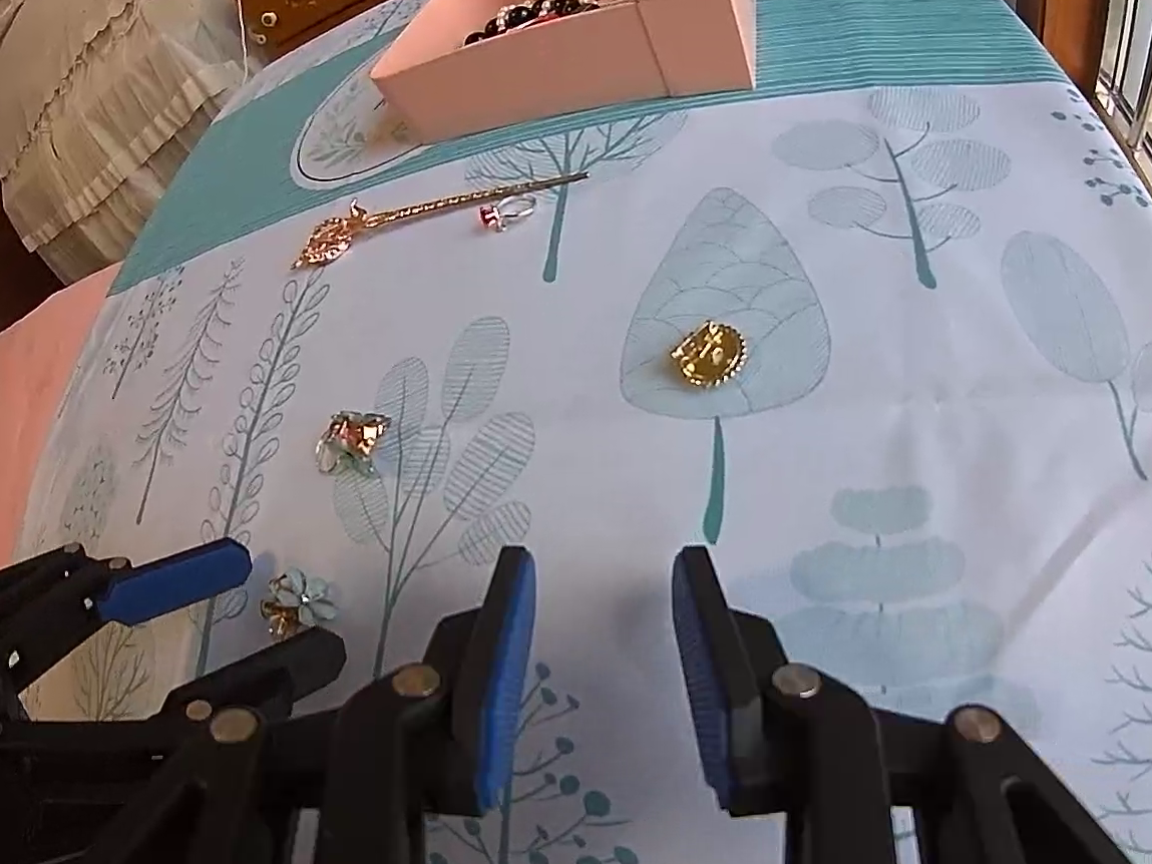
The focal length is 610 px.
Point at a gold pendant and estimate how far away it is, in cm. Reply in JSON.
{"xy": [708, 354], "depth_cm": 16.5}
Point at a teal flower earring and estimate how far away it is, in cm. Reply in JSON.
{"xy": [297, 602], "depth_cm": 17.7}
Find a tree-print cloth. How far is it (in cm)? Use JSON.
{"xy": [901, 277], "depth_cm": 15.9}
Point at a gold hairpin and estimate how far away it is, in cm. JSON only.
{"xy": [331, 240], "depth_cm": 26.1}
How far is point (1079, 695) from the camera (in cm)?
9.4
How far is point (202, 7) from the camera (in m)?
0.913
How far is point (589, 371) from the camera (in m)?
0.181
